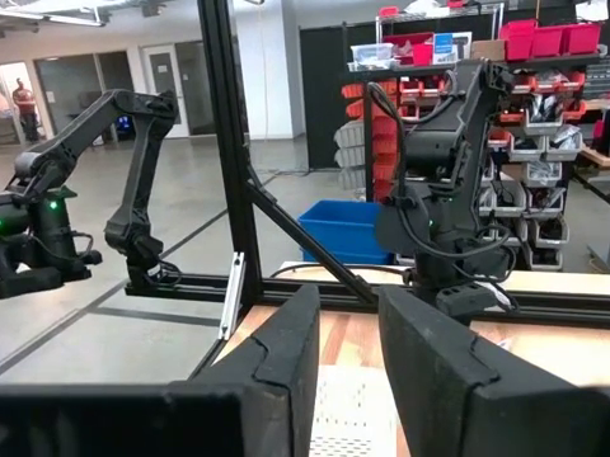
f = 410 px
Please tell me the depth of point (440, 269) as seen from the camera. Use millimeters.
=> About 502 mm
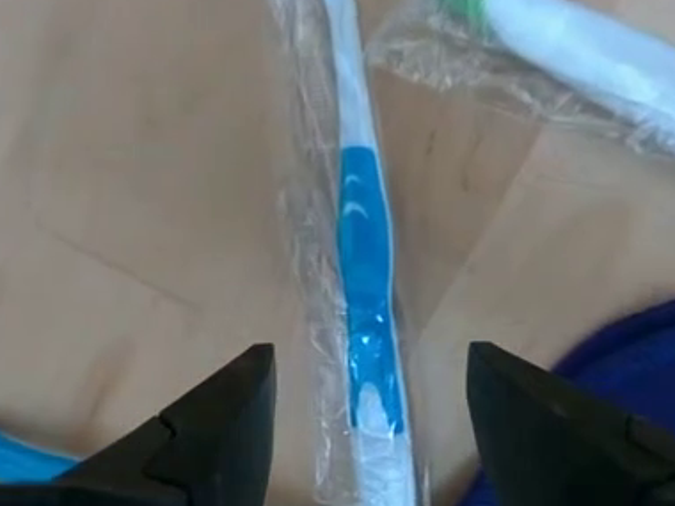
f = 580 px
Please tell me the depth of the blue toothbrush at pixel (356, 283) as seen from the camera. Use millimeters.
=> About 122 mm
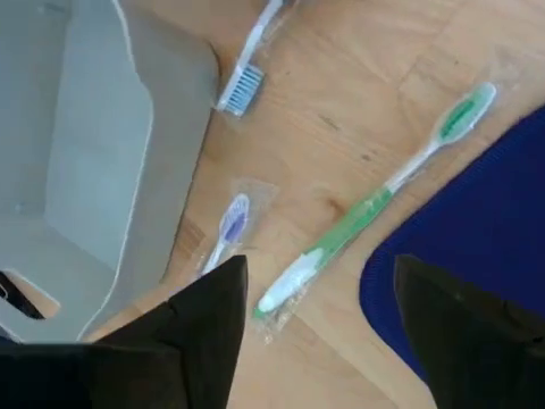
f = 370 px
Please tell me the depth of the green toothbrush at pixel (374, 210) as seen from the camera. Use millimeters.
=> About 202 mm
